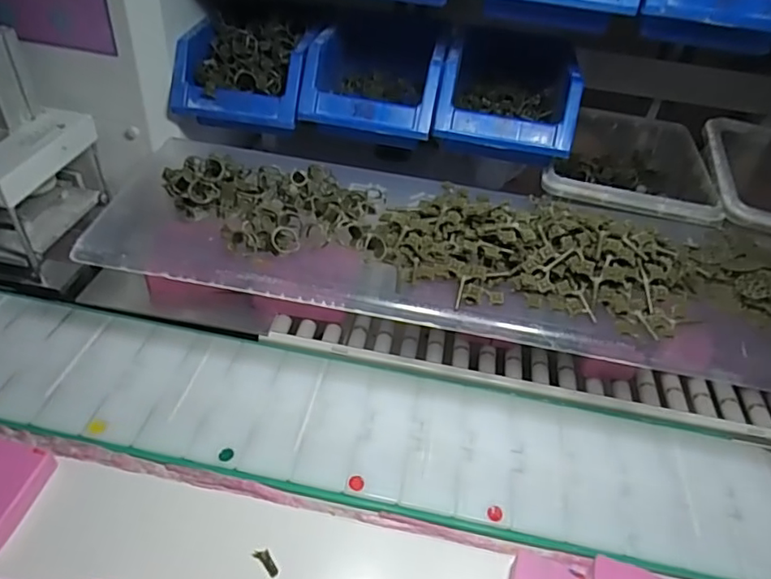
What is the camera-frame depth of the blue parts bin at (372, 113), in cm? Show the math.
Opposite edges: (304, 63), (437, 91)
Physical size parallel to the image plane ≈ 13.7 cm
Size in the image = √((437 - 304)² + (91 - 63)²) = 136 px
Focal length ≈ 560 px
Distance = focal length × physical size / size in the image = 560 × 13.7 / 136 = 56.4 cm
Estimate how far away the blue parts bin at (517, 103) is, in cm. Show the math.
Opposite edges: (440, 81), (580, 108)
Physical size parallel to the image plane ≈ 13.8 cm
Size in the image = √((580 - 440)² + (108 - 81)²) = 143 px
Distance = focal length × physical size / size in the image = 560 × 13.8 / 143 = 54.0 cm
